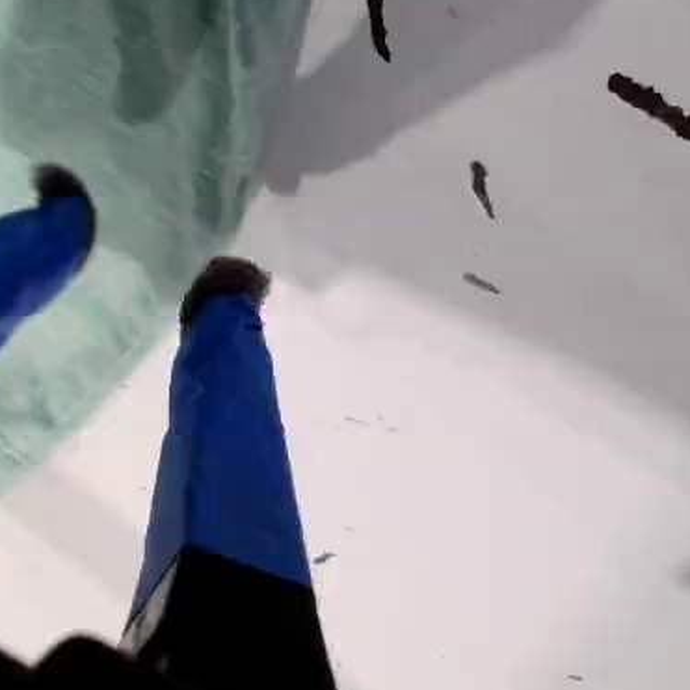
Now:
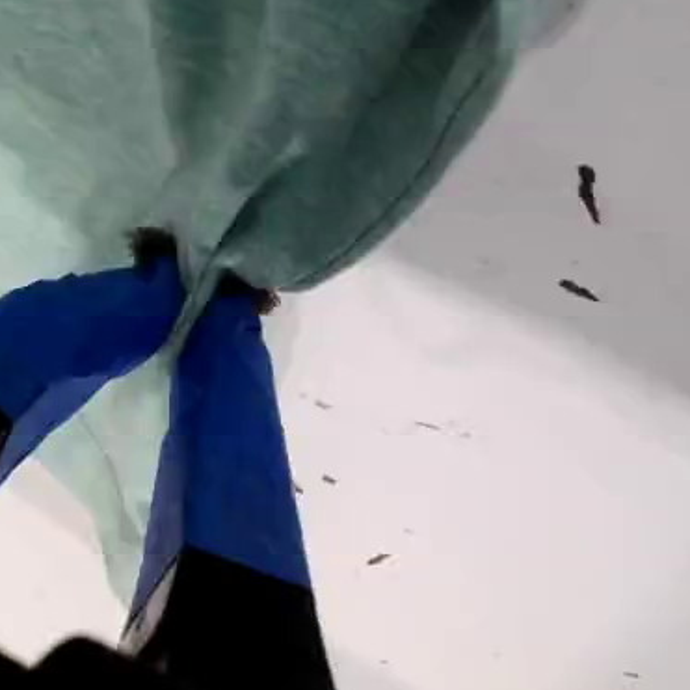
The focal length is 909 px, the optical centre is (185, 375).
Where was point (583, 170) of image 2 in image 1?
[475, 166]
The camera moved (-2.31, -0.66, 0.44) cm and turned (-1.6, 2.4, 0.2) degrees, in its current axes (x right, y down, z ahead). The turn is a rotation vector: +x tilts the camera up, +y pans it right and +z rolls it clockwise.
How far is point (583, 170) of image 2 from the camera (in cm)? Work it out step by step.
In image 1: (475, 166)
Lens distortion: small
With the camera's turn undone = (475, 166) rotated by (1.6, -2.4, -0.2) degrees = (435, 141)
Shift in x = 435 - 583 = -148 px
Pixels from centre = 435 - 185 = 250 px
Depth = (focal length * move right - pixels from centre * move ahead) / shift = (909 * (-2.31) - 250 * 0.44) / (-148) = (-2099.79 - 110) / (-148) = -2209.79 / (-148) = 14.9 cm
